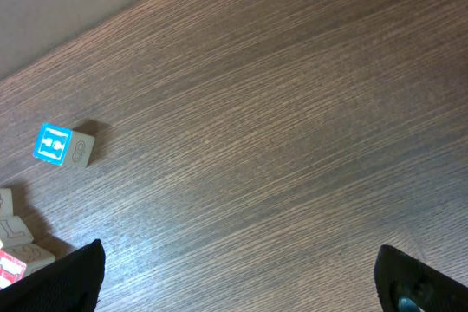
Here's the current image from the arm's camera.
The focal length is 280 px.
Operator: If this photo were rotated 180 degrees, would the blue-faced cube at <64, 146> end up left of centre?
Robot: no
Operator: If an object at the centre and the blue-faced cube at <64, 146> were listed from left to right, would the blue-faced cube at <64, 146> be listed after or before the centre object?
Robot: before
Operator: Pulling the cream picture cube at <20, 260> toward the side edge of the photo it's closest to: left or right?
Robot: left
